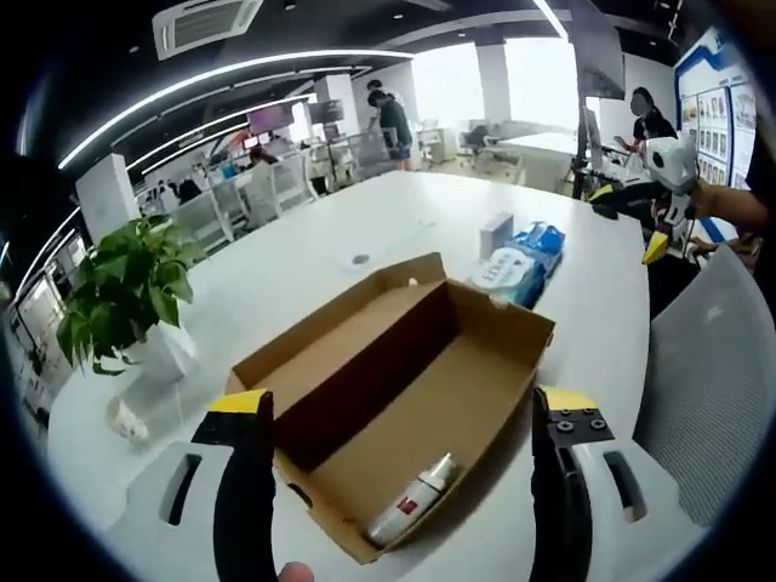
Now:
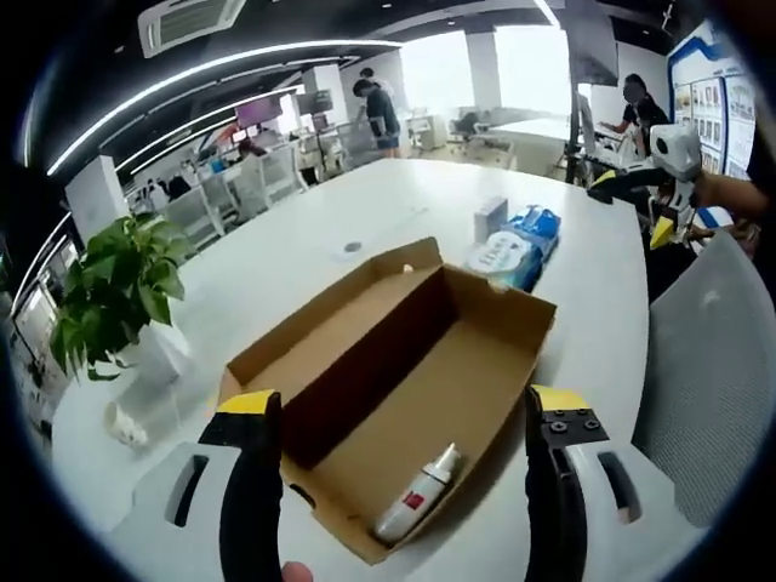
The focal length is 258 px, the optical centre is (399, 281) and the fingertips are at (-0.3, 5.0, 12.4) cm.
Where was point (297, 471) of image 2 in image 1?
[297, 472]
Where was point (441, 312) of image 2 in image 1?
[444, 326]
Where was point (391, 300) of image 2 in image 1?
[394, 313]
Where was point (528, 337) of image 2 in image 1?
[526, 353]
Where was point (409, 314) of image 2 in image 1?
[412, 327]
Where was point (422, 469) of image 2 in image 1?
[417, 476]
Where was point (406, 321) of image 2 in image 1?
[409, 334]
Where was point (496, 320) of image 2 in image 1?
[497, 336]
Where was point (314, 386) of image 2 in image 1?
[316, 393]
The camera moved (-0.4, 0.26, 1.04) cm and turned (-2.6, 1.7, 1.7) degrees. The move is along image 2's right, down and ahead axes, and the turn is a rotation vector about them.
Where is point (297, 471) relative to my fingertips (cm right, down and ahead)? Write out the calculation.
In image 1: (297, 472)
Lens distortion: too large to triangulate
Depth by eye ≈ 18.2 cm
Right of the camera ≈ -9.8 cm
Down from the camera ≈ 18.2 cm
From the fingertips = (right, down, depth) − fingertips = (-9.8, 18.2, 18.2) − (-0.3, 5.0, 12.4) = (-9.5, 13.2, 5.8) cm
Between the fingers? no
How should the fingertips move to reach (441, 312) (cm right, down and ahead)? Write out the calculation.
In image 1: (444, 326)
Lens distortion: small
Without the rotation = (444, 326) rotated by (2.6, -1.7, -1.7) degrees = (437, 313)
Parallax in x = 437 − 441 = -4 px, too small to triangulate
Depth by eye ≈ 34.7 cm
Right of the camera ≈ 5.8 cm
Down from the camera ≈ 4.2 cm
From the fingertips = (right, down, depth) − fingertips = (5.8, 4.2, 34.7) − (-0.3, 5.0, 12.4) = (6.1, -0.8, 22.3) cm
Between the fingers? no
